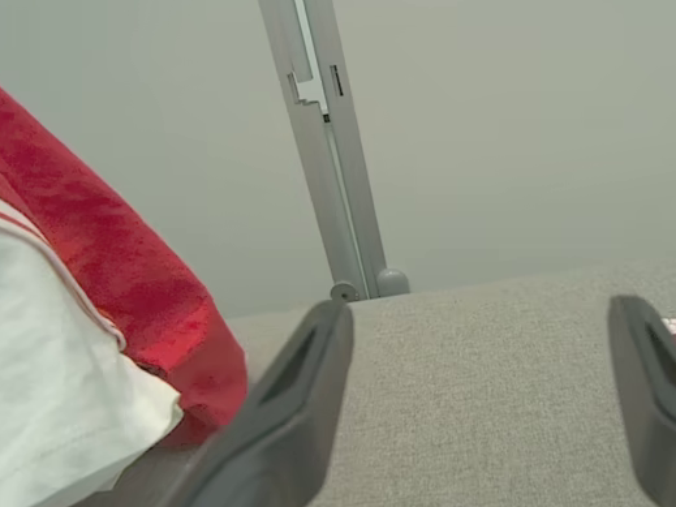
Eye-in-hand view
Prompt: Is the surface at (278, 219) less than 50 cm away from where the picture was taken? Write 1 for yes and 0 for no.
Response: 0

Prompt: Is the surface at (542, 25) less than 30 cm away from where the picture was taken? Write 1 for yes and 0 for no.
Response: 0

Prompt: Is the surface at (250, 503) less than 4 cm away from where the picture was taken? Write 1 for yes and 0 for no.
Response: 0

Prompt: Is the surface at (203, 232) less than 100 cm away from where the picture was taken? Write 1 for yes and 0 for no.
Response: 1

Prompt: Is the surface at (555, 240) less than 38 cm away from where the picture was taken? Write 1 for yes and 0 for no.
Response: 0

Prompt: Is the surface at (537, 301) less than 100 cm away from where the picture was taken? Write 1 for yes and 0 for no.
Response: 1

